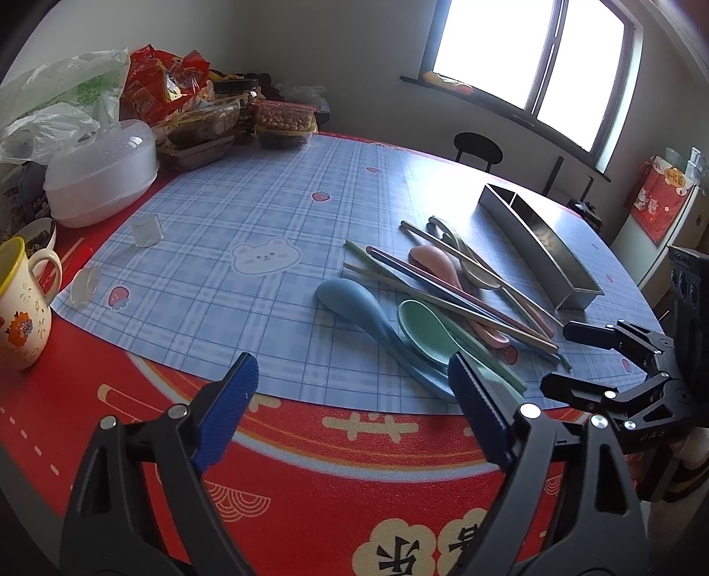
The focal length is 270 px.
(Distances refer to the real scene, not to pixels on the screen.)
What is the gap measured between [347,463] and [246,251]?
20.5cm

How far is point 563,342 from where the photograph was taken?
0.240 meters

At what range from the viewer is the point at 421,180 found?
46.9 cm

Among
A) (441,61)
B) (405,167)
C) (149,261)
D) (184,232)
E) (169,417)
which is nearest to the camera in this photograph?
(169,417)

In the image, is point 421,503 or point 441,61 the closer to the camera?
point 421,503

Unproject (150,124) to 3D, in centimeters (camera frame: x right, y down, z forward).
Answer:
(-48.1, -37.7, 42.5)

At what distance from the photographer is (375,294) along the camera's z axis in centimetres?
24.0

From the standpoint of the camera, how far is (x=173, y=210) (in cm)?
27.8

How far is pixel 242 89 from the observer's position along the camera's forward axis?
1.281 feet

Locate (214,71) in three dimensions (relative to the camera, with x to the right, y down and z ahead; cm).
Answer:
(-53.4, -81.0, 69.7)

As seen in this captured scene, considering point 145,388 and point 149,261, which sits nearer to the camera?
point 145,388

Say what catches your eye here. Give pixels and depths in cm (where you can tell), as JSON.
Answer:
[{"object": "red table cover", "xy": [310, 479], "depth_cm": 12.6}, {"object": "lidded container", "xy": [102, 173]}, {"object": "blue checked mat", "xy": [248, 213], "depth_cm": 29.5}, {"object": "mug", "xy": [20, 306]}, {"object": "blue spoon", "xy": [355, 306], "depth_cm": 20.7}]

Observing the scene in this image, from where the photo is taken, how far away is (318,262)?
0.256 m

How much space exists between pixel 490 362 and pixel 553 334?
0.357ft

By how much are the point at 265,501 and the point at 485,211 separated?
50.0 centimetres

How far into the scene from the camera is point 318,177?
15.58 inches

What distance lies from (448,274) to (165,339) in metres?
0.257

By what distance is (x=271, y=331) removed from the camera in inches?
7.62
